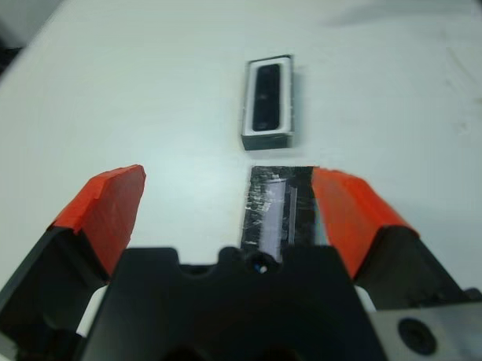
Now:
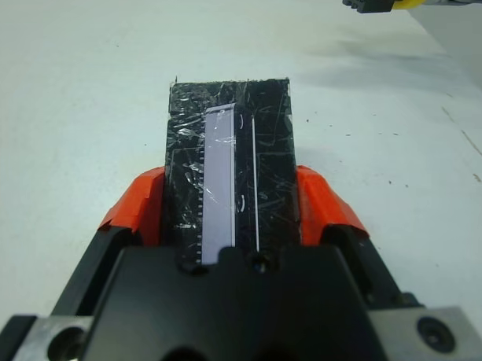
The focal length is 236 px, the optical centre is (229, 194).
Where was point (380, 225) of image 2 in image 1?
[359, 118]
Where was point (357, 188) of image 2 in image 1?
[348, 98]
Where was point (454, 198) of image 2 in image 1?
[416, 94]
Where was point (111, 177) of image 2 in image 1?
[201, 116]
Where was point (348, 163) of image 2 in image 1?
[345, 83]
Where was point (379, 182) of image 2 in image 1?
[364, 92]
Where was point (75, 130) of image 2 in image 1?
[174, 93]
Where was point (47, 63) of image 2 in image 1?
[142, 50]
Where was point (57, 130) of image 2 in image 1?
[164, 95]
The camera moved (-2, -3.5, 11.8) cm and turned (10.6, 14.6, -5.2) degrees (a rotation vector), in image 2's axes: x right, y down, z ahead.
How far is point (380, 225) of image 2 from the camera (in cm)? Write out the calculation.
Match in image 1: (359, 118)
Lens distortion: small
With the camera's turn undone = (359, 118) rotated by (-10.6, -14.6, 5.2) degrees = (289, 177)
Parallax in x = 289 - 380 = -91 px
Pixels from centre = 289 - 229 = 60 px
Depth = (focal length * move right - pixels from centre * move ahead) / parallax = (236 * (-2) - 60 * 11.8) / (-91) = (-472 - 708) / (-91) = -1180 / (-91) = 13.0 cm
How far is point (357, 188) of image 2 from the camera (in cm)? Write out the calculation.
Match in image 1: (348, 98)
Lens distortion: small
With the camera's turn undone = (348, 98) rotated by (-10.6, -14.6, 5.2) degrees = (281, 159)
Parallax in x = 281 - 357 = -76 px
Pixels from centre = 281 - 229 = 52 px
Depth = (focal length * move right - pixels from centre * move ahead) / parallax = (236 * (-2) - 52 * 11.8) / (-76) = (-472 - 613.6) / (-76) = -1085.6 / (-76) = 14.3 cm
